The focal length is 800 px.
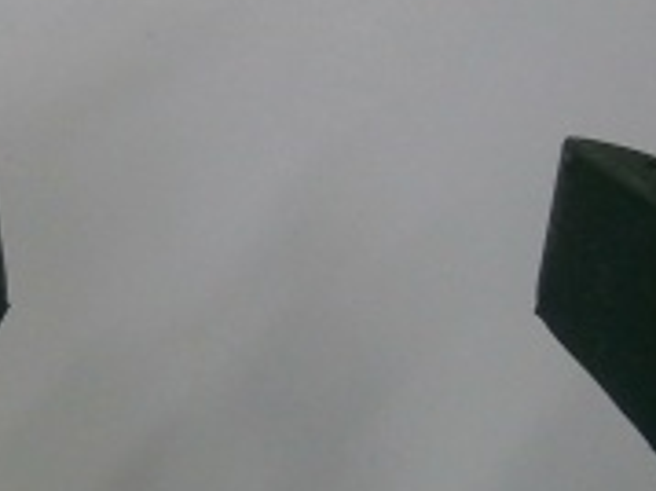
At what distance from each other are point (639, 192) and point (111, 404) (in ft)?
0.36

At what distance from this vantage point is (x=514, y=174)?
204mm

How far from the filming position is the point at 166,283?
175 mm

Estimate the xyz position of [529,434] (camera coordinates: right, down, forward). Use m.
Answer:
(0.041, 0.039, 0.174)

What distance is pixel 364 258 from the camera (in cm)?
18.6

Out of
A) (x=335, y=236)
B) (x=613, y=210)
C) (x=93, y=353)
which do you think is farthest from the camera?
(x=335, y=236)

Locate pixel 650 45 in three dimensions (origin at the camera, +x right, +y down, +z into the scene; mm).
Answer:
(88, -56, 232)

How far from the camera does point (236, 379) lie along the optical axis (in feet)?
0.55

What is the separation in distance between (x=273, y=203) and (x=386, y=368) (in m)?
0.05

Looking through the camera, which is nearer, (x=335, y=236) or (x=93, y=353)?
(x=93, y=353)

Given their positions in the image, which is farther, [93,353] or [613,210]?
[93,353]

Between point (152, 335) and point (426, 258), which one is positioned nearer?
point (152, 335)

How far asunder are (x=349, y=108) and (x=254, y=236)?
0.149 feet

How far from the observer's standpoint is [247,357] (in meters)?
0.17

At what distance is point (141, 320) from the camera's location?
0.17 m

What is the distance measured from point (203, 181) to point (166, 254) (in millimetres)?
21

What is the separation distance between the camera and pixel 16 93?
191 mm

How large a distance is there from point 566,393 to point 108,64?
0.13 meters

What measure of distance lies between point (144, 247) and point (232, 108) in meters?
0.04

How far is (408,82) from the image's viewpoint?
0.21 m

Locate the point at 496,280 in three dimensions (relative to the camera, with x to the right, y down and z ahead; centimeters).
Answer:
(3.8, 0.8, 18.9)

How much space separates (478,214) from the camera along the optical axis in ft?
0.65

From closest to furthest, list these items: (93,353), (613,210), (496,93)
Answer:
(613,210), (93,353), (496,93)
